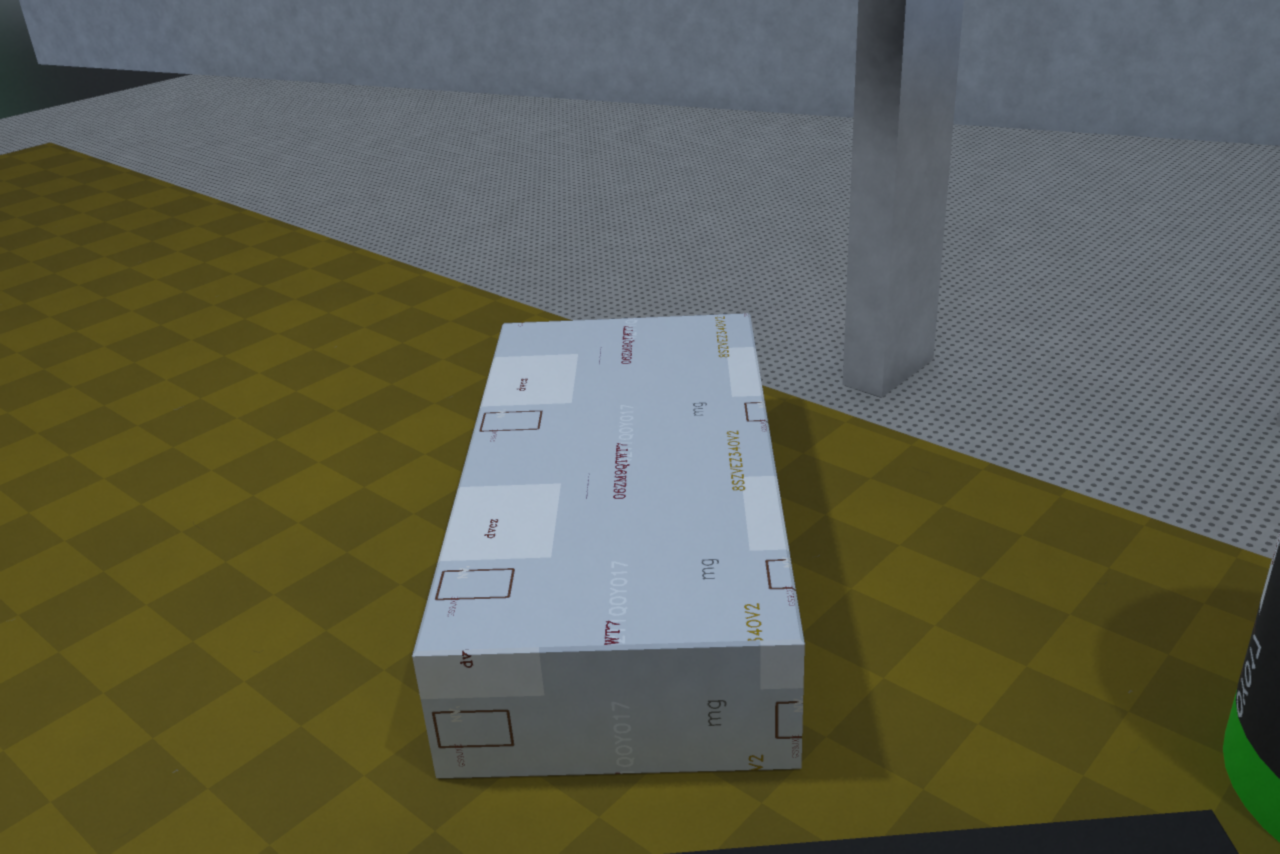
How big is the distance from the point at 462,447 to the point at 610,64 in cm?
377.6

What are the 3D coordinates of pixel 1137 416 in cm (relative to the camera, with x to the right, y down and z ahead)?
(86.4, -1.8, 201.0)

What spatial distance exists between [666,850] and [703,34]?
12.445 feet

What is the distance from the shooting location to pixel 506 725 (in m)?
0.263

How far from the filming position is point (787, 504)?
0.365 meters

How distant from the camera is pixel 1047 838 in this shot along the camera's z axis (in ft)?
0.738

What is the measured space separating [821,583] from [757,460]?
0.043 metres

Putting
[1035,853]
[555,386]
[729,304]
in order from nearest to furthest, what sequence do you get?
[1035,853] → [555,386] → [729,304]

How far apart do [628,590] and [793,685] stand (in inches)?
1.70

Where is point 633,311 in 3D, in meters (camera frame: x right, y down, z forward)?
(-0.014, -0.249, 2.499)

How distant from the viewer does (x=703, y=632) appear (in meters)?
0.254

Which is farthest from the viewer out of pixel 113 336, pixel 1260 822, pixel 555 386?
pixel 113 336

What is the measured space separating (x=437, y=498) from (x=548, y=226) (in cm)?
266.6

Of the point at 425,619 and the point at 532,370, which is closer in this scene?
the point at 425,619

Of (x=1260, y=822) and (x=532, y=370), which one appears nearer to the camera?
(x=1260, y=822)

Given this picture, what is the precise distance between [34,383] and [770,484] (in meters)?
0.324

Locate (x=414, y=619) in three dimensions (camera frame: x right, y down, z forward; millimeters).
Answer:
(-63, 54, 325)

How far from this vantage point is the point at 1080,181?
10.080 ft

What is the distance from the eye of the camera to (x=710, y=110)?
3.870 metres

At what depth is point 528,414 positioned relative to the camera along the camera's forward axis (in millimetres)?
343

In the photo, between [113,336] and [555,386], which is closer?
[555,386]

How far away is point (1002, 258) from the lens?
8.686 feet

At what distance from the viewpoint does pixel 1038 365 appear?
2.191 meters
